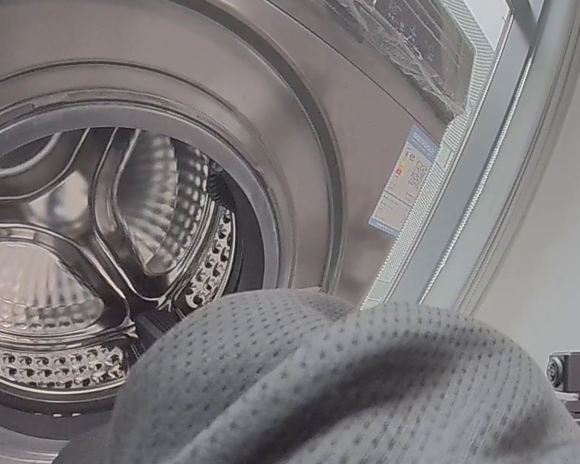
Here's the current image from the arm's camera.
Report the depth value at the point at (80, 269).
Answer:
52.1 centimetres
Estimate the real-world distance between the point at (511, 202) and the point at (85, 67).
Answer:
212.9 centimetres
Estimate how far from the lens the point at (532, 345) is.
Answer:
199.4 centimetres
